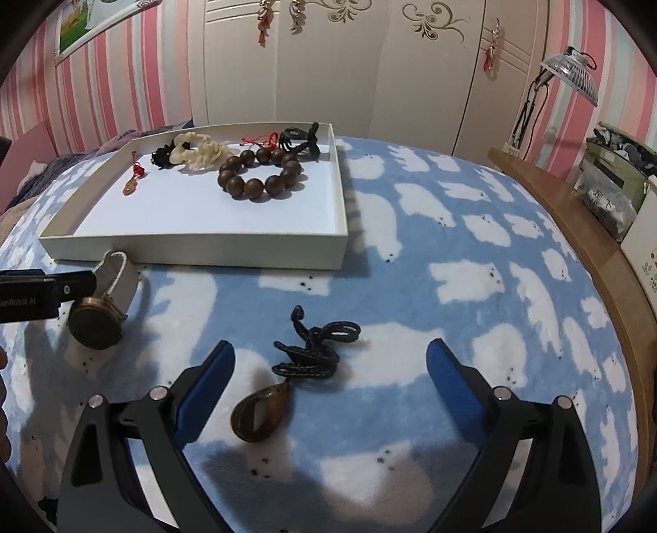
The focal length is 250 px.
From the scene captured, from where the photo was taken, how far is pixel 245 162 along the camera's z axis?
261mm

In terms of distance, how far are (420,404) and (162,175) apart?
0.353 metres

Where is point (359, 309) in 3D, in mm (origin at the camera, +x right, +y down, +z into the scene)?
(20, 26, 160)

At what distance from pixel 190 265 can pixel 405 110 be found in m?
1.031

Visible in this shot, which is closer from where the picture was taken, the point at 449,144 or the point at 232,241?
the point at 232,241

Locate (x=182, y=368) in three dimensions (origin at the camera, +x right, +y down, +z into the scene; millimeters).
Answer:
(-85, 57, 120)

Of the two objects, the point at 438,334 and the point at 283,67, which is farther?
the point at 283,67

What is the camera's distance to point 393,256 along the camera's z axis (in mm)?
193

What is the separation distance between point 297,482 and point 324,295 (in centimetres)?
11.6

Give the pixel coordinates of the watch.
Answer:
(103,304)

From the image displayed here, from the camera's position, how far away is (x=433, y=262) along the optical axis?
0.629 feet

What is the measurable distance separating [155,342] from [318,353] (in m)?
0.104

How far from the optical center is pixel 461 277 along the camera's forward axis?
18.4 cm

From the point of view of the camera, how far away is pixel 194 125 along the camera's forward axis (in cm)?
88.0

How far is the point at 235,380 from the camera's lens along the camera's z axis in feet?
0.398

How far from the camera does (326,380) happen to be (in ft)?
0.418

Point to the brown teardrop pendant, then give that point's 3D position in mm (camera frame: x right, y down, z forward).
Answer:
(259, 414), at (-34, 70, 105)

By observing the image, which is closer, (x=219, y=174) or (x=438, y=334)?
(x=438, y=334)

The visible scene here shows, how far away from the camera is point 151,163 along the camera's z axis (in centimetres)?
27.8
